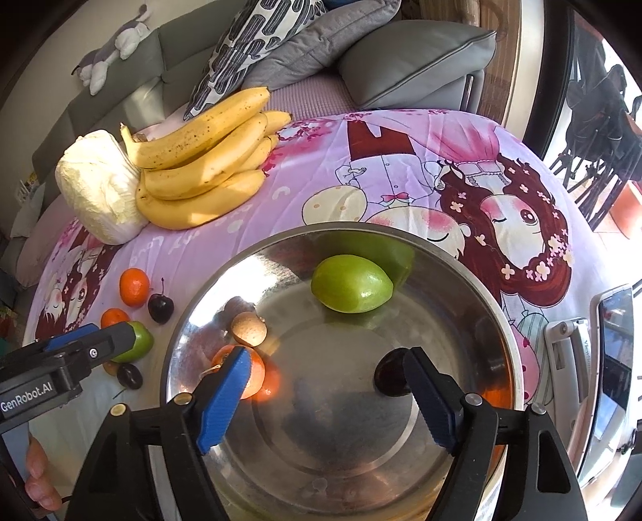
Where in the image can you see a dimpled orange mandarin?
(257, 375)

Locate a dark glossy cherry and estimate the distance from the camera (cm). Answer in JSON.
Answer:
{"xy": [387, 376], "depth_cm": 13.3}

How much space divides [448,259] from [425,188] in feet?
0.345

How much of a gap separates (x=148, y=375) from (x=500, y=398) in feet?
0.903

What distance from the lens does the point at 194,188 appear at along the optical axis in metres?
0.218

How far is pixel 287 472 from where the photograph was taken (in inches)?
4.99

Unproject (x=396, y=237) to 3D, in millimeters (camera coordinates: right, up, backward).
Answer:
(48, 31, -162)

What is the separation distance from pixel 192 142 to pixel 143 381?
0.791 feet

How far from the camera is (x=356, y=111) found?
0.350 m

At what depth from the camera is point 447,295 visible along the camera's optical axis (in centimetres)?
15.3

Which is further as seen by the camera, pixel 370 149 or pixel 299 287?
pixel 370 149

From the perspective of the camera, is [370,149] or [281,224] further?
[370,149]

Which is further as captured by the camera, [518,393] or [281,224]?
[281,224]

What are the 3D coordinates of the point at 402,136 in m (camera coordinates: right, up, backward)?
(0.101, 0.193, -0.272)

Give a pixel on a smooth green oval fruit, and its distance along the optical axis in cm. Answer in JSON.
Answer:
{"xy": [352, 289], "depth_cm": 15.3}

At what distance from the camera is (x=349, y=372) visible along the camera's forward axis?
156 mm

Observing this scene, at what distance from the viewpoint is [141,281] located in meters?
0.196

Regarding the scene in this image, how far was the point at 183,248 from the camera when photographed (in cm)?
23.4

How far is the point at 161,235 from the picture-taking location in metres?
0.250

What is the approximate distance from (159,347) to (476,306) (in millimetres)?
257
